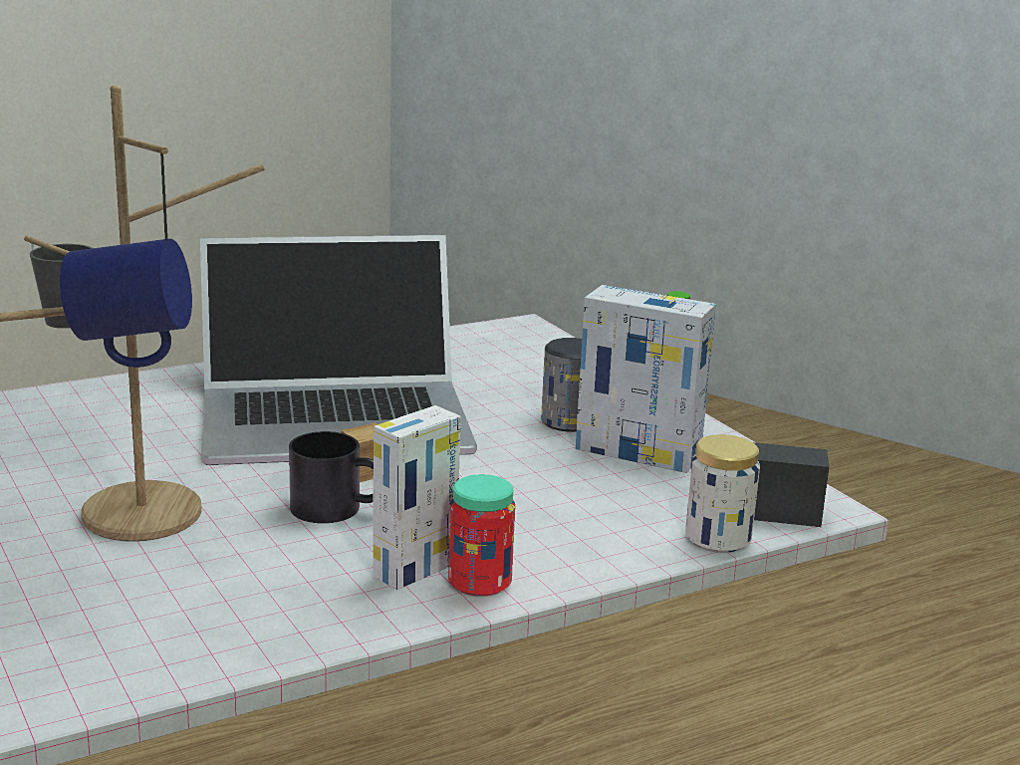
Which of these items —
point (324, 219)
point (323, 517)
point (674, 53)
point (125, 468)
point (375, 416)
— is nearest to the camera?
point (323, 517)

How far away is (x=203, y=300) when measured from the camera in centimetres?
193.8

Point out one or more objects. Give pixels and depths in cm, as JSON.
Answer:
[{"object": "mug", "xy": [127, 294], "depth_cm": 135.1}, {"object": "block", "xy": [791, 484], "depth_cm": 162.1}]

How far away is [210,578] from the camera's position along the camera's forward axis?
57.82 inches

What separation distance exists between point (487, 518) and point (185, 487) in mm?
418

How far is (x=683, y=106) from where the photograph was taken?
4.313 m

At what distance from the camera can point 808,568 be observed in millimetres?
3479

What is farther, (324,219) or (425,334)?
(324,219)

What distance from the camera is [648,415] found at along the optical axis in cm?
175.5

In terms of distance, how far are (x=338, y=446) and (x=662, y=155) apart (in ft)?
9.680

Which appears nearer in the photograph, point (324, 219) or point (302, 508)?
point (302, 508)

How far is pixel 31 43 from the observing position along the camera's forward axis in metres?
3.607

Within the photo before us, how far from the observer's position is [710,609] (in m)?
3.275

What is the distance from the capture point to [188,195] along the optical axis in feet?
4.844

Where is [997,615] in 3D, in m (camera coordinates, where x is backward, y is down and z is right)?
(-3.301, 0.548, 1.149)

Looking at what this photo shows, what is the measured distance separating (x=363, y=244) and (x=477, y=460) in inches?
15.80

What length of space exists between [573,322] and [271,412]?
2969mm

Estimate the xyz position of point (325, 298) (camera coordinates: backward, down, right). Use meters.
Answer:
(-1.969, -0.118, -0.260)
